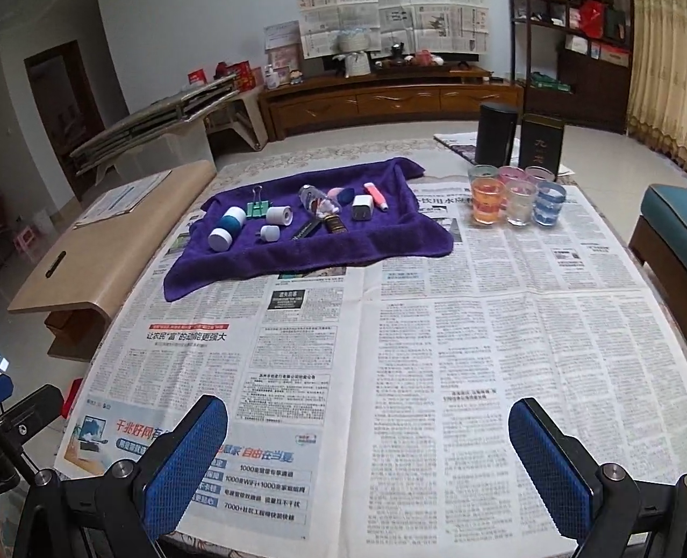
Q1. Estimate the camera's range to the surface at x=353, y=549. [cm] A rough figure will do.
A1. Its depth is about 18 cm.

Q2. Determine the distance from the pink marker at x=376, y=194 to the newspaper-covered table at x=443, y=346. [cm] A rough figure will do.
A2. Close to 28 cm.

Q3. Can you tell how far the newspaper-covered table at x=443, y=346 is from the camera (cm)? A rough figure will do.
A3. 29 cm or so.

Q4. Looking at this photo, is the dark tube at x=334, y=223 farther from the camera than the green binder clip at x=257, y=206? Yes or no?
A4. No.

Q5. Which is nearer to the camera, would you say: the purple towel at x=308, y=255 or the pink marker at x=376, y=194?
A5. I'd say the purple towel.

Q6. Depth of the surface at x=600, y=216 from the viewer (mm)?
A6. Depth: 405 mm.

